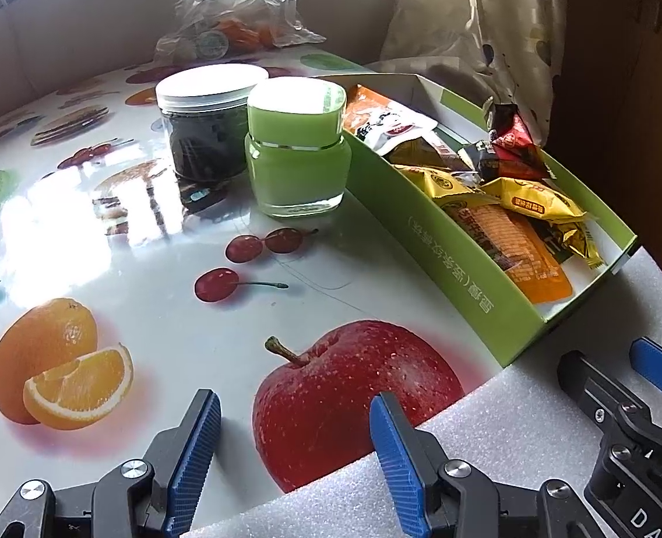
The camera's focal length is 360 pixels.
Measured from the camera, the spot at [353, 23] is 25.0 in away.
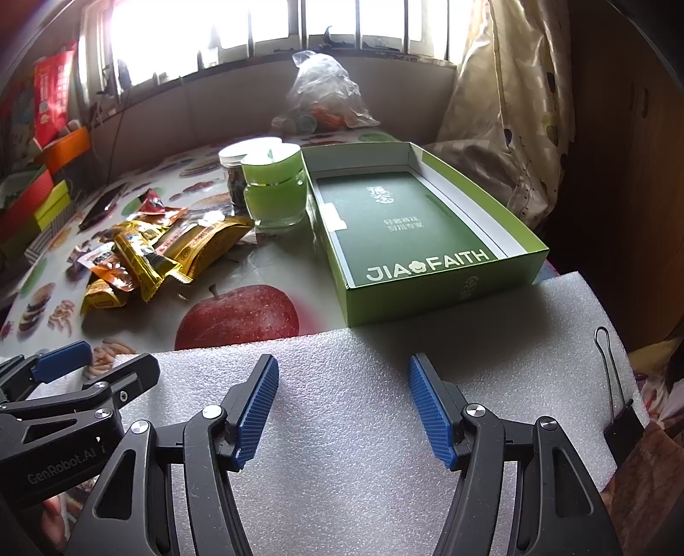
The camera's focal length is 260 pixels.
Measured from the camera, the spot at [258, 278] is 7.1 in away.
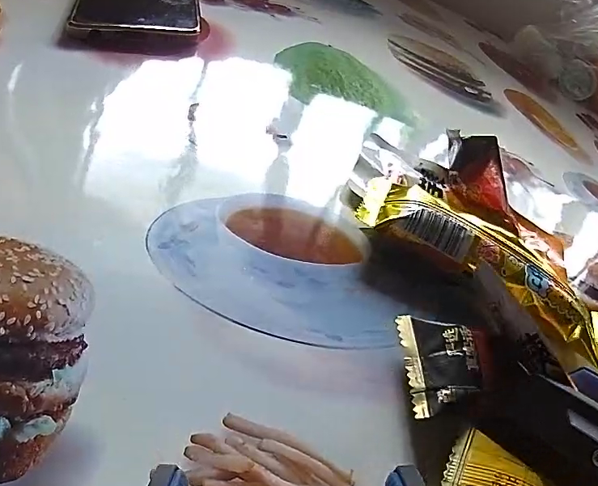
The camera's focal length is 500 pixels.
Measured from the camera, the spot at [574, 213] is 11.8 in away.
